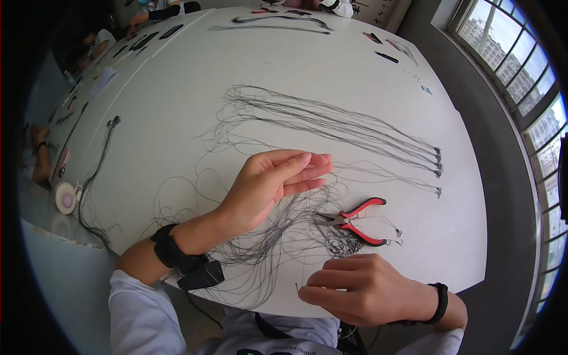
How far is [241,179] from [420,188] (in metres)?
0.33

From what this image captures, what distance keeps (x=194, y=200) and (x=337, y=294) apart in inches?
9.33

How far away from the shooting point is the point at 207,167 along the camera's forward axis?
27.4 centimetres

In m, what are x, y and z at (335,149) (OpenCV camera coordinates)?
(0.069, -0.052, 0.308)

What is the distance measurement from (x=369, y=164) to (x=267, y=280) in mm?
254

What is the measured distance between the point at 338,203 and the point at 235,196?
0.16 m

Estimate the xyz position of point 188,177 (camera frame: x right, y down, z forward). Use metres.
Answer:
(-0.178, -0.002, 0.265)

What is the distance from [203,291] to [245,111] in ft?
1.04

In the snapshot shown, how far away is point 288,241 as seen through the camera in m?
0.25

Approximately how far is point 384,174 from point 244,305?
1.042 ft

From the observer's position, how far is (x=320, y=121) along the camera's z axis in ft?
1.08

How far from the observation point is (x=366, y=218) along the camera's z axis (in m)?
0.27

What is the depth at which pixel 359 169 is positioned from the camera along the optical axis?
0.992ft

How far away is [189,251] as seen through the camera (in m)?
0.17

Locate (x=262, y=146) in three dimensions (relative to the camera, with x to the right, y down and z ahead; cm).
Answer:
(-5.4, -5.4, 29.3)

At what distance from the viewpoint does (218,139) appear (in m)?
0.29

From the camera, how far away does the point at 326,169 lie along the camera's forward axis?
0.725 feet

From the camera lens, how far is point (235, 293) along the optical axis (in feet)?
0.70
